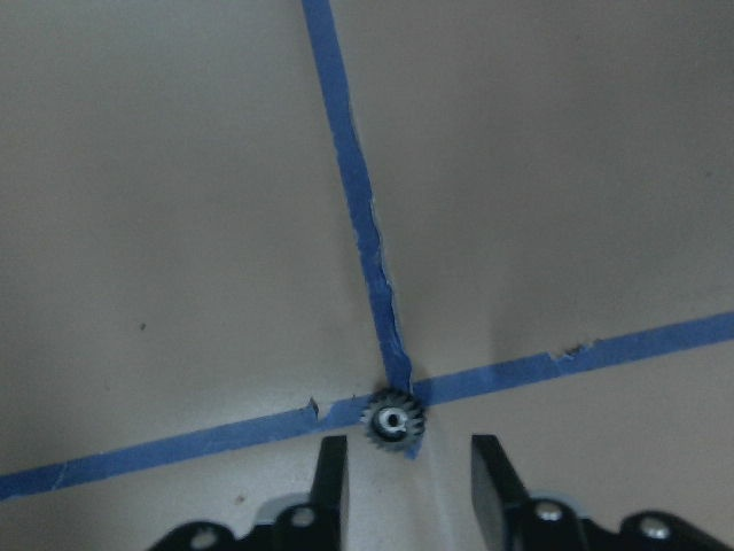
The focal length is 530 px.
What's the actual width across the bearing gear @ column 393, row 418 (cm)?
roughly 2.3 cm
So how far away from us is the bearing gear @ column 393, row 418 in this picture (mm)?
roughly 198 mm
